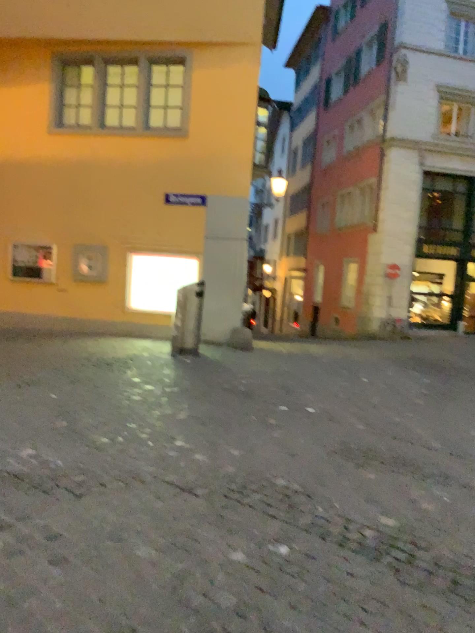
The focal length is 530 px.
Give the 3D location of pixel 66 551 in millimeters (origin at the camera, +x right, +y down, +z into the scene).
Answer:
(-773, 1101, 2395)

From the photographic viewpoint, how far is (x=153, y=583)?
218 centimetres

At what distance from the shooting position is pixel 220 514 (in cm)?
285

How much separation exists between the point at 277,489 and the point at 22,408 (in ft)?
8.42

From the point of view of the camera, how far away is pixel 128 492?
121 inches

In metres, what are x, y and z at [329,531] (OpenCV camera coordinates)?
(0.48, 1.15, 2.72)

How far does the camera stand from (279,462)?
3.72 meters

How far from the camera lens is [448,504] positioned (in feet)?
10.5

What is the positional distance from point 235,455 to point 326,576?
156cm

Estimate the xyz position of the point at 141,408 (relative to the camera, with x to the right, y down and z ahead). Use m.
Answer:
(-0.89, 0.91, 4.88)

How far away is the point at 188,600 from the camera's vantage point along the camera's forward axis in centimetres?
208

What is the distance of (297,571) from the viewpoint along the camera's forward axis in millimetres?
2326

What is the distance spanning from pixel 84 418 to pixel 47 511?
5.66 feet

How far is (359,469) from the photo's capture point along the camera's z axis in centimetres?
367

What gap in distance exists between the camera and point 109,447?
3.80 metres
